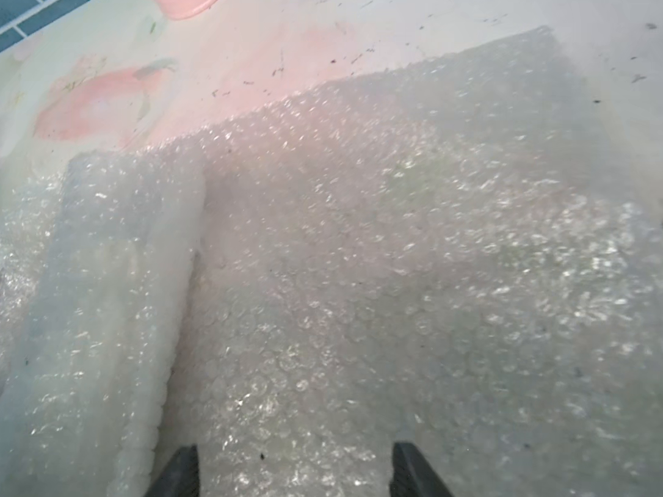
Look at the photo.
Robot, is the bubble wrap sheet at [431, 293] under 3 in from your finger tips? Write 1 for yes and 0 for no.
0
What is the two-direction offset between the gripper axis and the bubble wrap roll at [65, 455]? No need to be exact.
To center the bubble wrap roll at [65, 455] on the tool axis, the gripper moves 0.09 m to the left and 0.07 m down.
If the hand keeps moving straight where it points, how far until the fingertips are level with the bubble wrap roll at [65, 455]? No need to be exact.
0.05 m more.
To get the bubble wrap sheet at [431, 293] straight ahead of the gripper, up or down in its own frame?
For pointing at the bubble wrap sheet at [431, 293], the required vertical shift in the gripper's own frame is down.
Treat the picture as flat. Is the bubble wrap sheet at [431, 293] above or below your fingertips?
The bubble wrap sheet at [431, 293] appears above the fingertips in the picture.
